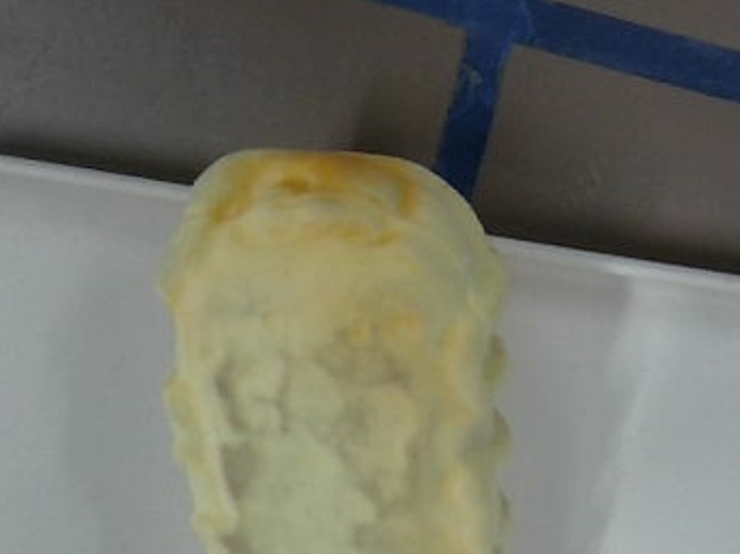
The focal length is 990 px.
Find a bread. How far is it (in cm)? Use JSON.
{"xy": [335, 282], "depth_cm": 17.4}
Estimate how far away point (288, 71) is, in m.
0.21
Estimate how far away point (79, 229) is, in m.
0.22
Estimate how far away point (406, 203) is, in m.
0.18
